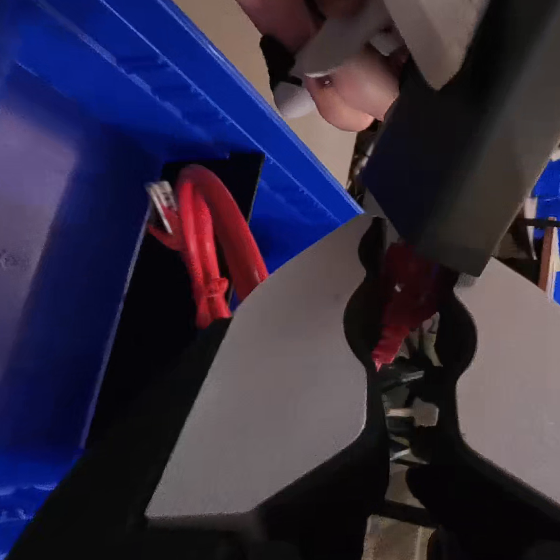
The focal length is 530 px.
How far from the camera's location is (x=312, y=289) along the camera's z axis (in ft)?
0.347

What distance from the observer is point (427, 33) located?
0.089 metres

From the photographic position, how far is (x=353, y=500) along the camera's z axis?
0.072m

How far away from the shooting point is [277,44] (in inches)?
8.10

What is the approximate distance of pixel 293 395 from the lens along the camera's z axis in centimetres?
8.3

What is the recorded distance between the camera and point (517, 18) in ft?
0.266
